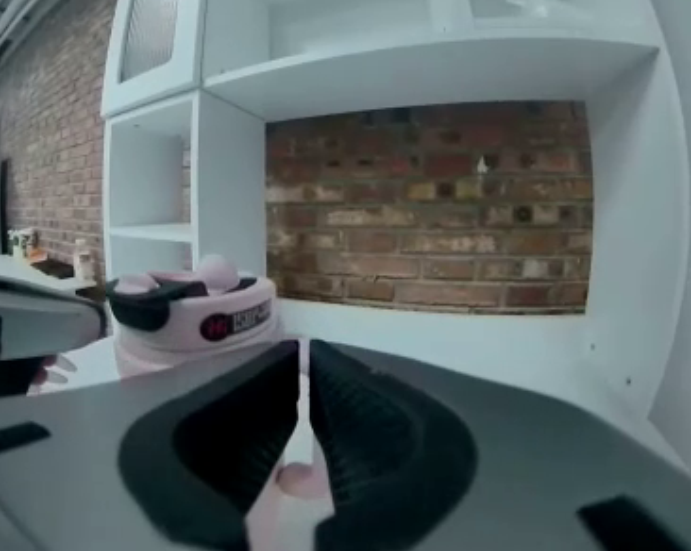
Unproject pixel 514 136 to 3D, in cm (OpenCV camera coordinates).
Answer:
(37.1, -27.2, 52.3)

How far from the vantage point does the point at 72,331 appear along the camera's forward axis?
11.0cm

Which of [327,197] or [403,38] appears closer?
[403,38]

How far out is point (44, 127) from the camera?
0.89 meters

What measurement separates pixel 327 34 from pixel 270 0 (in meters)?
0.18

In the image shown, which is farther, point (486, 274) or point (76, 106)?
point (76, 106)

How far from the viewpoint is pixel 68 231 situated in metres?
0.95

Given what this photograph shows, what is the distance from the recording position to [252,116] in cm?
49.9

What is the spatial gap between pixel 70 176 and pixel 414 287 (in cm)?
147.6

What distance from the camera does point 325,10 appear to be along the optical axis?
0.46m

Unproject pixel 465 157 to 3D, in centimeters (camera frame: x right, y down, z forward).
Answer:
(26.4, -23.8, 55.9)

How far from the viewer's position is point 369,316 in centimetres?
60.8

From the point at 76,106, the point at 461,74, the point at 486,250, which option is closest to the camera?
the point at 461,74

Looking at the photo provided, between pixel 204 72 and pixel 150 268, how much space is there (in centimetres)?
46.8

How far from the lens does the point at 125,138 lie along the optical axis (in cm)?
44.6

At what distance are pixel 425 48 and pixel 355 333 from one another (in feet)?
1.69

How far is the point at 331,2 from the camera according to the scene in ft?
1.49
